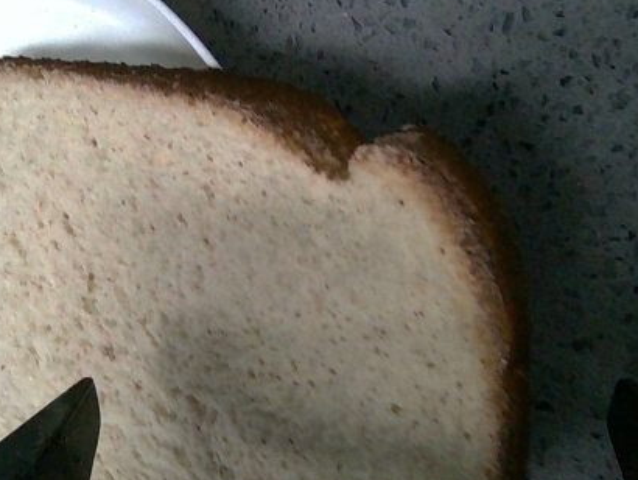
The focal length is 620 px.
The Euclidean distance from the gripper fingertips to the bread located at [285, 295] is 2 cm.
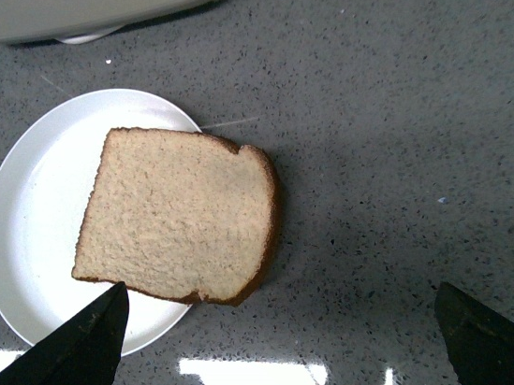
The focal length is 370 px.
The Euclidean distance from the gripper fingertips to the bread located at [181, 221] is 13 cm.
